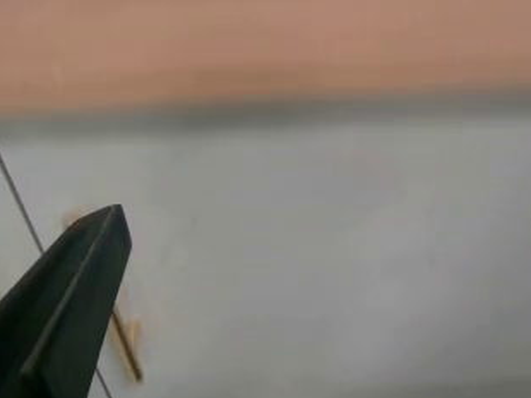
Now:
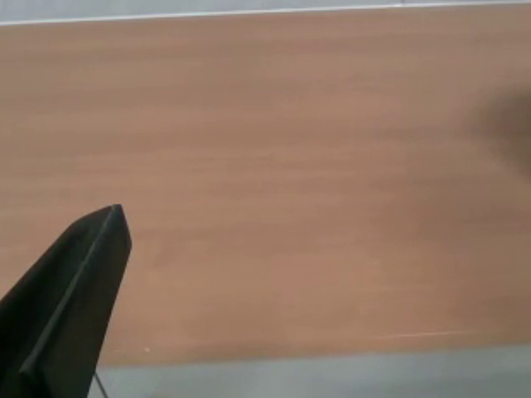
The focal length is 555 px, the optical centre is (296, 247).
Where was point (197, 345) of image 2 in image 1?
[135, 43]
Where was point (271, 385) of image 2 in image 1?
[253, 156]
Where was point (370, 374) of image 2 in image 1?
[398, 135]
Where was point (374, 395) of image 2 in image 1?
[401, 185]
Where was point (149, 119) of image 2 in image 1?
out of view
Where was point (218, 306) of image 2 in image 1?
[172, 15]
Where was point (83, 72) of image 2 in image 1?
out of view
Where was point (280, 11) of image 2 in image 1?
out of view
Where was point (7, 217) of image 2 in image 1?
out of view
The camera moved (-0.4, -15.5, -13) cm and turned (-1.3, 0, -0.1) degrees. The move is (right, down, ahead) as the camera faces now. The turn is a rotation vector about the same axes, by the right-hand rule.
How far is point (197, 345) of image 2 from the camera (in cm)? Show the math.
Match in image 1: (135, 43)
Lens distortion: small
Corrected for the turn = (135, 43) rotated by (1.3, 0, 0.1) degrees = (134, 28)
Shift in y = 28 − 345 = -317 px
Pixels from centre = 28 − 247 = -219 px
Depth = (focal length × move down − pixels from centre × move ahead) / shift = (555 × (-15.5) − (-219) × (-13)) / (-317) = (-8602.5 − 2847) / (-317) = -11449.5 / (-317) = 36.1 cm
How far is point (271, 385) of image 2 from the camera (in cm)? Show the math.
Match in image 1: (253, 156)
Lens distortion: small
Corrected for the turn = (253, 156) rotated by (1.3, 0, 0.1) degrees = (253, 143)
Shift in y = 143 − 385 = -242 px
Pixels from centre = 143 − 247 = -104 px
Depth = (focal length × move down − pixels from centre × move ahead) / shift = (555 × (-15.5) − (-104) × (-13)) / (-242) = (-8602.5 − 1352) / (-242) = -9954.5 / (-242) = 41.1 cm
